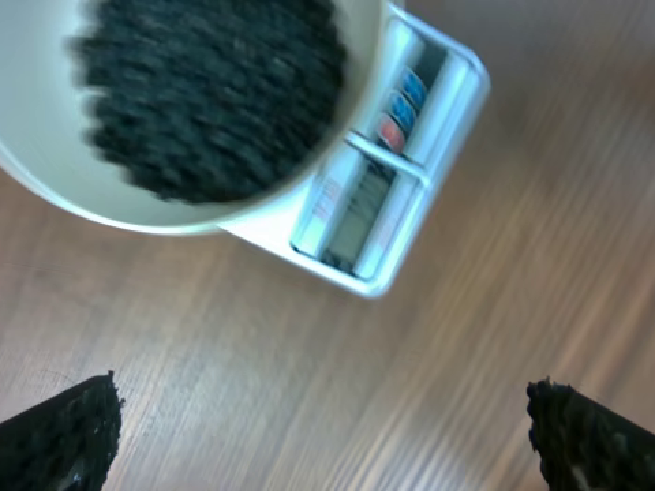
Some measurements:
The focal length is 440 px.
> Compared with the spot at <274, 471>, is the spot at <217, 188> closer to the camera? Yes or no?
yes
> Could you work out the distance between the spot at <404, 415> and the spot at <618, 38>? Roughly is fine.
approx. 272 mm
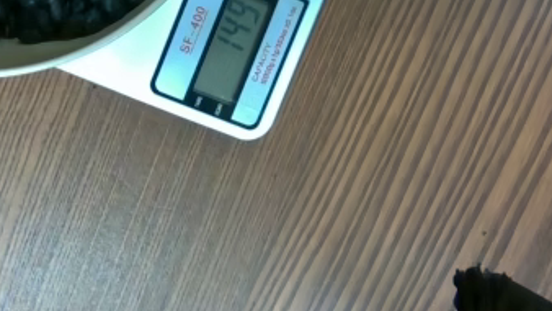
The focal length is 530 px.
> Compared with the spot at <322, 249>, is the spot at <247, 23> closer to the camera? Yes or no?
yes
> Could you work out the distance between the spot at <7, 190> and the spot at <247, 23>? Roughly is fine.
approx. 148 mm
